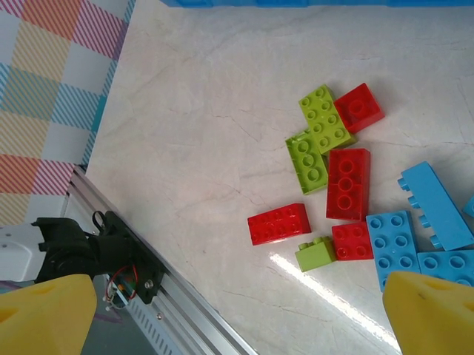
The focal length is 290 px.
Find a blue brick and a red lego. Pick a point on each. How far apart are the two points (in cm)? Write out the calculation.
Blue brick: at (420, 180), depth: about 21.6 cm
Red lego: at (277, 225), depth: about 30.5 cm
Offset in the image plane: about 10.5 cm
Depth offset = 30.5 - 21.6 = 8.9 cm
Straight-line distance = sqrt(offset in the image plane^2 + depth offset^2) = sqrt(10.5^2 + 8.9^2) = 13.8 cm
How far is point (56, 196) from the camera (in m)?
0.694
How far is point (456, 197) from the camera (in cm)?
22.5
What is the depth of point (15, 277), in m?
0.360
